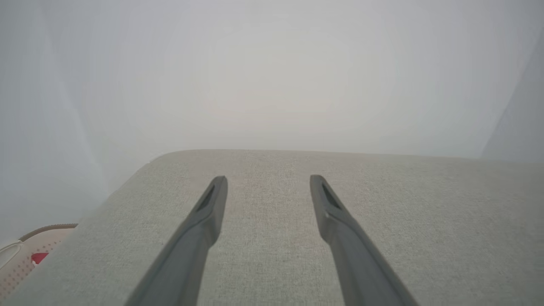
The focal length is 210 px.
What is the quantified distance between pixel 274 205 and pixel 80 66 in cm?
61.0

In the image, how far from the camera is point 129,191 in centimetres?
33.6

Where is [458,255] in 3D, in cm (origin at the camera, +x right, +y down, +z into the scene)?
(20.0, 11.5, 21.0)

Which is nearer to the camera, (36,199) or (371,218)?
(371,218)

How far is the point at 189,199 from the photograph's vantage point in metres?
0.302

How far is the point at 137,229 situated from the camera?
0.870 ft

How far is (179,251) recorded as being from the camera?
0.064m

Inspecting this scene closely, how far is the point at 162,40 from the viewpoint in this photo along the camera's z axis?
48.0cm

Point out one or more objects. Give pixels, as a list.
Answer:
- beige perforated basket [25, 255]

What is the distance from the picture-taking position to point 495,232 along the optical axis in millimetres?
228

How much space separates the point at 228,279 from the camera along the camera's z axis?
206 millimetres

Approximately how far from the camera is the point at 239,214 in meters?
0.270

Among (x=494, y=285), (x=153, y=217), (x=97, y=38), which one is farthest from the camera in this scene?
(x=97, y=38)

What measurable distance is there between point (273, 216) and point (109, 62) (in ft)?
1.834

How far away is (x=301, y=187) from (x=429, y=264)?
16.6 centimetres

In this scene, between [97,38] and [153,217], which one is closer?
[153,217]

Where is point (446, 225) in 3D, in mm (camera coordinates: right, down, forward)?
(209, 92, 240)

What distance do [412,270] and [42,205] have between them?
0.946 m
